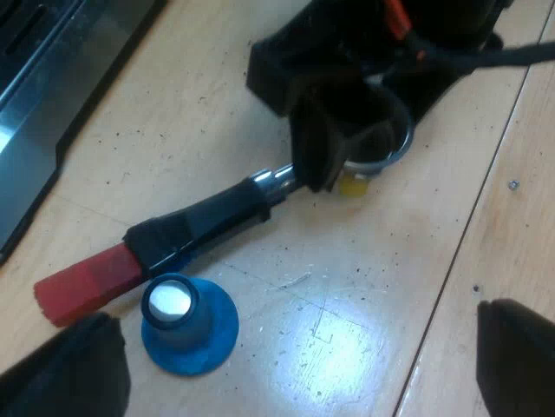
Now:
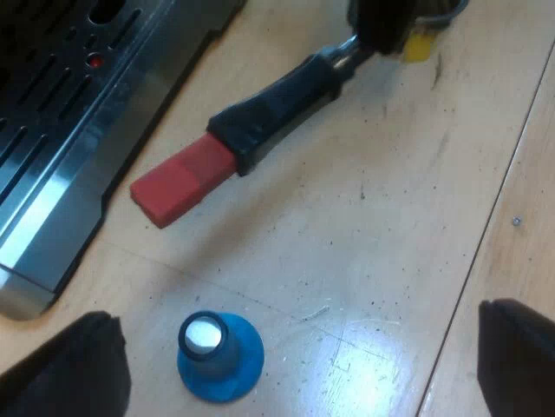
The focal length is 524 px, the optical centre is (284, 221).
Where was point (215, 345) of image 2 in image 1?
[184, 312]
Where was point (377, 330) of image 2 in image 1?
[362, 299]
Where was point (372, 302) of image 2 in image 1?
[357, 269]
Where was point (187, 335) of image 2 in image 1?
[152, 301]
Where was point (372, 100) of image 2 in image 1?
hidden
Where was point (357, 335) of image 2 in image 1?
[341, 304]
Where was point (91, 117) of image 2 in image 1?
[43, 53]
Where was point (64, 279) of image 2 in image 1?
[13, 237]
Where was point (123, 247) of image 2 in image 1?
[82, 203]
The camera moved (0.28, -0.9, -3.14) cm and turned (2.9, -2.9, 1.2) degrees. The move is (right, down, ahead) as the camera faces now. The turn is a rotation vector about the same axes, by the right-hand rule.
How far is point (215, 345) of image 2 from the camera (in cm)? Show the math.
In image 1: (184, 312)
Lens distortion: small
Without the rotation = (184, 312) rotated by (-2.9, 2.9, -1.2) degrees = (213, 341)
Parallax in y = 341 - 345 = -4 px, too small to triangulate
Depth by eye ≈ 25.3 cm
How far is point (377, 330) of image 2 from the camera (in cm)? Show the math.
In image 1: (362, 299)
Lens distortion: small
Without the rotation = (362, 299) rotated by (-2.9, 2.9, -1.2) degrees = (392, 325)
Parallax in x = 392 - 377 = 15 px
Pixels from centre = 392 - 284 = 108 px
Depth = (focal length * move right - pixels from centre * move ahead) / parallax = (524 * 0.28 - 108 * (-3.14)) / 15 = (146.72 - (-339.12)) / 15 = 485.84 / 15 = 32.4 cm
